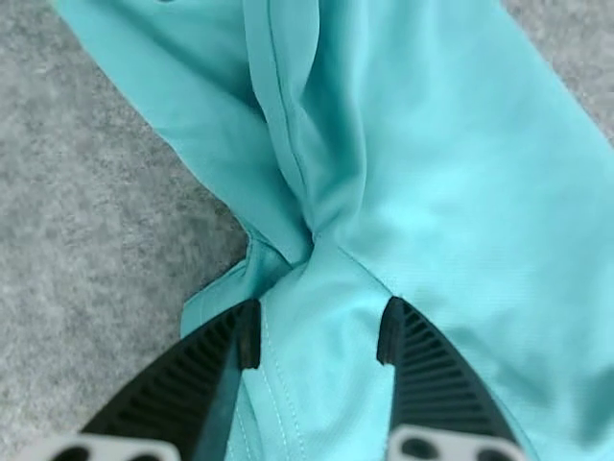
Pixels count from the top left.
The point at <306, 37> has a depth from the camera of 14.7cm.
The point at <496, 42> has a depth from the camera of 17.0cm.
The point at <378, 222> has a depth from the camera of 15.4cm.
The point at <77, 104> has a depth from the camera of 17.4cm.
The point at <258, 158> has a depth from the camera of 15.7cm.
